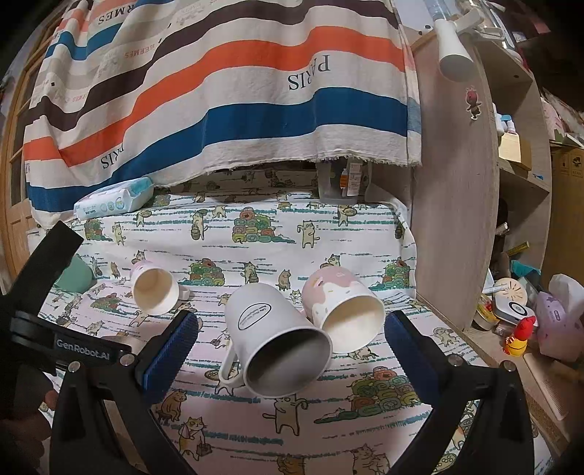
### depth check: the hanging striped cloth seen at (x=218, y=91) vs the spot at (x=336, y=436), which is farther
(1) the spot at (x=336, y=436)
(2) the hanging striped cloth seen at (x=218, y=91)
2

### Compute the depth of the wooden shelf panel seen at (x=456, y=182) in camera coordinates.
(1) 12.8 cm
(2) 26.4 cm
2

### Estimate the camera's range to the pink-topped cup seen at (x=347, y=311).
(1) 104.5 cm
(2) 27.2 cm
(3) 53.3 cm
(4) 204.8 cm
2

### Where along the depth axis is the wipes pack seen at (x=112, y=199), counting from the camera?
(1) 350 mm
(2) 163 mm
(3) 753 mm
1

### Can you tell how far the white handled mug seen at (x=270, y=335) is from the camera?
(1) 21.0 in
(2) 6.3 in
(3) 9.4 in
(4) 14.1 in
2

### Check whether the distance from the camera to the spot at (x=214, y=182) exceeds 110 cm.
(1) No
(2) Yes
1

